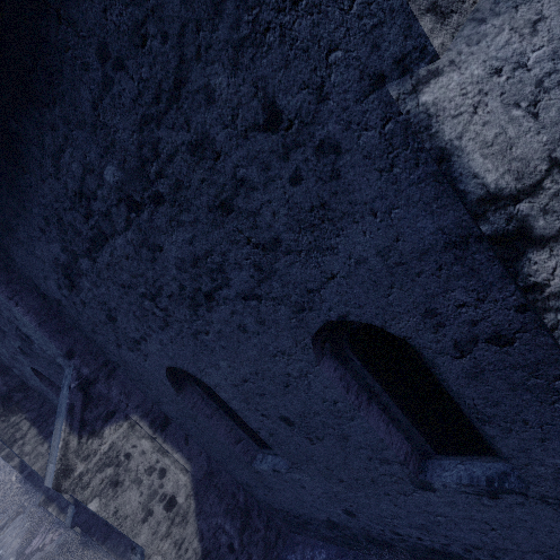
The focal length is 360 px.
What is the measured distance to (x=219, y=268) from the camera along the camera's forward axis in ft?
9.81

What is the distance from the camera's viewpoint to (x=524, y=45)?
1.26 m

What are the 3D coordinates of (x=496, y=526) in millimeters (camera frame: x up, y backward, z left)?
(-2315, -3343, -2030)

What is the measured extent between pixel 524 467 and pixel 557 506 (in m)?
0.48

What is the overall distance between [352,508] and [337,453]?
1341mm

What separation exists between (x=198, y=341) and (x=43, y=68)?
2673mm

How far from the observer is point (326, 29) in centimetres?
159

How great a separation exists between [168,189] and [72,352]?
4.07 meters

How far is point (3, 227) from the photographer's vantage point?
459cm

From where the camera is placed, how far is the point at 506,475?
298 centimetres

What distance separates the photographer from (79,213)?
139 inches

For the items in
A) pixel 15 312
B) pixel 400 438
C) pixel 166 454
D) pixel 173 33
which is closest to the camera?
pixel 173 33

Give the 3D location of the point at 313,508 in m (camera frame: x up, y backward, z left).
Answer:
(-3.45, -5.44, -0.51)

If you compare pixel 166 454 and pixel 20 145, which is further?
pixel 166 454

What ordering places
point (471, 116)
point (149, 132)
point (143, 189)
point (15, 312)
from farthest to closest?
point (15, 312), point (143, 189), point (149, 132), point (471, 116)

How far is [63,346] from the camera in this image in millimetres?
5501

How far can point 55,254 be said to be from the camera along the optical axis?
14.2 feet

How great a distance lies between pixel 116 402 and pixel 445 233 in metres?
5.57

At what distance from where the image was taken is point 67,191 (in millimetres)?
3394

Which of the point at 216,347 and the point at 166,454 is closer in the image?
the point at 216,347

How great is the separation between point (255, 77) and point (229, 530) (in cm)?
693

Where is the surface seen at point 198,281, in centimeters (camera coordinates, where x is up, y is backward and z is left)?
(-2, -326, 73)
